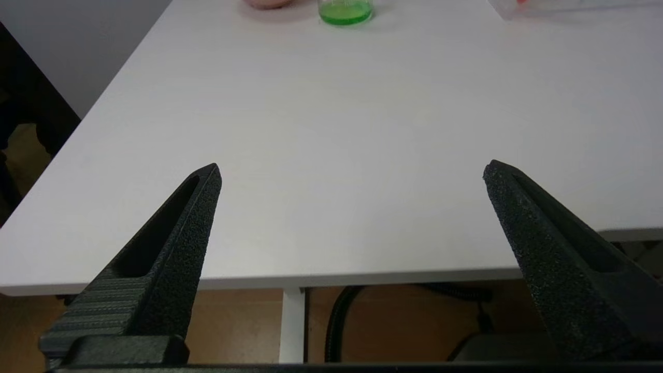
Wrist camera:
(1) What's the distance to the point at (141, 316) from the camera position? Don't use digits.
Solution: seven centimetres
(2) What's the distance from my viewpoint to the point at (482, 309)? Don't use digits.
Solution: eighty centimetres
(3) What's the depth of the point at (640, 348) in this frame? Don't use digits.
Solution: six centimetres
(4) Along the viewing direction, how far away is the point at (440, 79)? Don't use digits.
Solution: thirty-five centimetres
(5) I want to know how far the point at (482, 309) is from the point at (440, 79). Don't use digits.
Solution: sixty-five centimetres
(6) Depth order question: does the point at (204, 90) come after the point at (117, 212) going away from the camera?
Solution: yes
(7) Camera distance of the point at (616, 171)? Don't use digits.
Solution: twenty-six centimetres
